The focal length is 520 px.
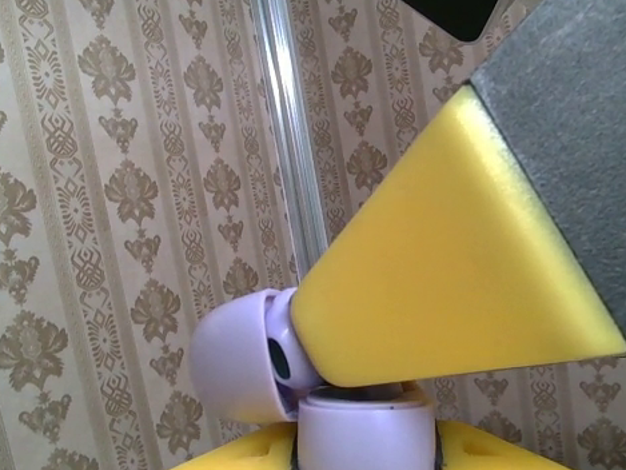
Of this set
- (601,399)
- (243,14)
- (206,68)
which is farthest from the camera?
(243,14)

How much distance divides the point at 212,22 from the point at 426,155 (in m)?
0.74

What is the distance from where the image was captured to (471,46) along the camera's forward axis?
658mm

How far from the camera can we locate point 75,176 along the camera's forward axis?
549 mm

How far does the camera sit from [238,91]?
76.0 cm

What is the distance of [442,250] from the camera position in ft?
0.20

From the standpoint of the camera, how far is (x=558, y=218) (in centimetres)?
5.4

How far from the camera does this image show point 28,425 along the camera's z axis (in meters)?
0.48

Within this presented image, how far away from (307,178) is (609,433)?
54.6cm

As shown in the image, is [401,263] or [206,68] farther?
[206,68]

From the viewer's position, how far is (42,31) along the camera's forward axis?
540 mm

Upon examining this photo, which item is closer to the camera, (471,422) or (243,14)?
(471,422)

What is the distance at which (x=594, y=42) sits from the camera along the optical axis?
0.190ft

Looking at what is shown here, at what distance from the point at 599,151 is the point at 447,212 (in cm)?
1.8

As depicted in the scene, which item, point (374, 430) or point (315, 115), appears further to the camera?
point (315, 115)

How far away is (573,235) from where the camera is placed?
0.05 m

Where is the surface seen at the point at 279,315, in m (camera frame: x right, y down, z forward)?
(-0.005, 0.012, 0.074)

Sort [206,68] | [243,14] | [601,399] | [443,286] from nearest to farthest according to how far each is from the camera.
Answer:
[443,286], [601,399], [206,68], [243,14]

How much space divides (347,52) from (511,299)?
0.76m

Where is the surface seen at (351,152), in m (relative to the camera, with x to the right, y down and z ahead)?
(0.059, -0.121, 0.778)

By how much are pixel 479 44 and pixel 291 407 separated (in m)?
0.67

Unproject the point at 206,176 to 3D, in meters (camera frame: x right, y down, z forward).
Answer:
(-0.137, -0.074, 0.691)

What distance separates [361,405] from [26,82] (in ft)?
1.83
